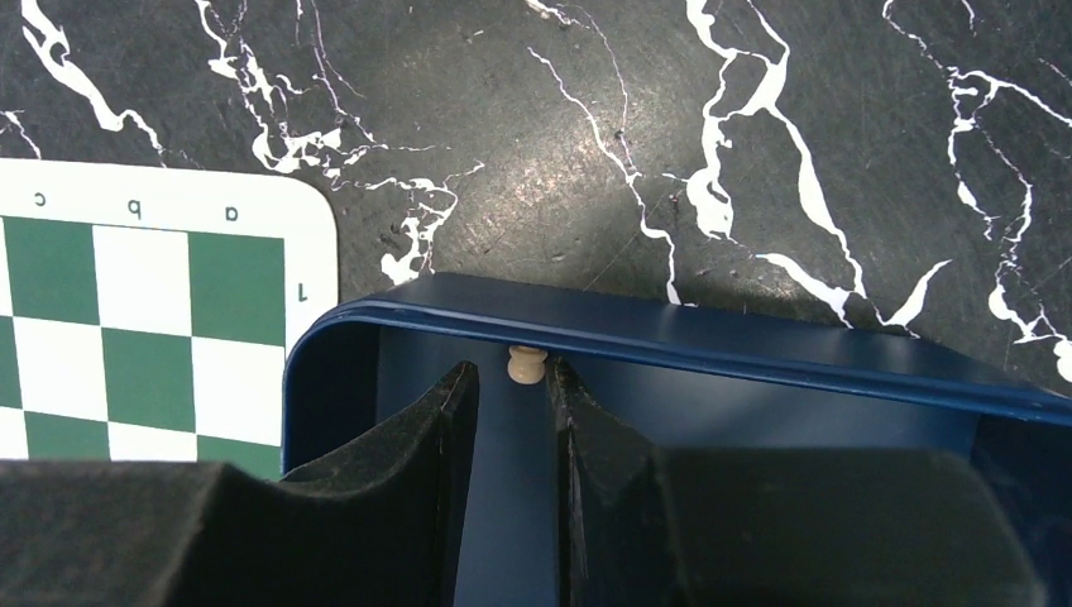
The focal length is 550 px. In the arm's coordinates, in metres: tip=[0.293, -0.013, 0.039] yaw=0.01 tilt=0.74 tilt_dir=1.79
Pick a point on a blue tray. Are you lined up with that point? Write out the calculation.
Blue tray: at (657, 331)
Where the gripper would land, going straight down: (516, 363)
Error right in the image ~ 0.038 m
Error up in the image ~ 0.017 m
Image right, in the arm's axes = (cos(yaw), sin(yaw)) = (cos(0.01), sin(0.01)) = (1.000, 0.010)
Image up, in the arm's axes = (-sin(yaw), cos(yaw)) = (-0.010, 1.000)
Move = error right * image right + error up * image up = 0.038 * (1.000, 0.010) + 0.017 * (-0.010, 1.000) = (0.038, 0.017) m
Target = tip + move = (0.293, -0.013) + (0.038, 0.017) = (0.331, 0.004) m
Distance to move = sqrt(0.038**2 + 0.017**2) = 0.042 m
Lined up (within 0.02 m)? 0.042 >= 0.02, so no
